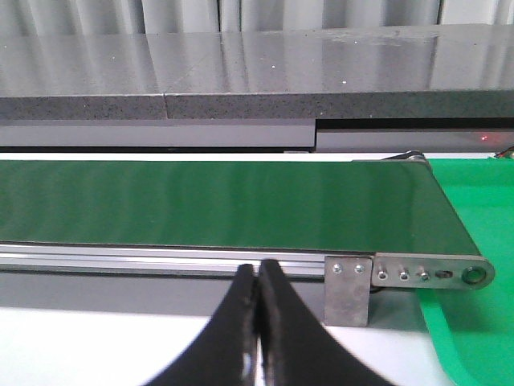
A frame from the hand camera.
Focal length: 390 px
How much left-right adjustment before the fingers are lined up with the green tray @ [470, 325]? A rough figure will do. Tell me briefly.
For the green tray @ [470, 325]: 163 mm to the right.

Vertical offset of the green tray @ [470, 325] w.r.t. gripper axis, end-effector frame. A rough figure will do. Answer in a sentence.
Move 140 mm down.

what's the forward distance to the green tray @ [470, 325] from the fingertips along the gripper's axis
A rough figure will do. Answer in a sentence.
That'd be 154 mm.

